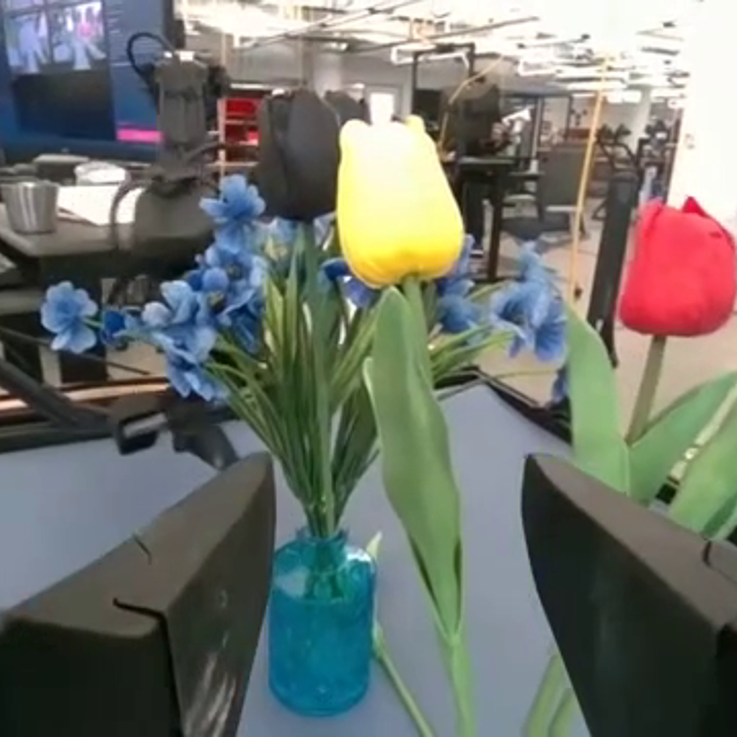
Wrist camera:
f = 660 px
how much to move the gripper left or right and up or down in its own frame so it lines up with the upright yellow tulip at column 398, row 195 0.5 centimetres right and 3.7 centimetres up.
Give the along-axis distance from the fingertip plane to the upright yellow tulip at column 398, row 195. Approx. 9.5 centimetres.
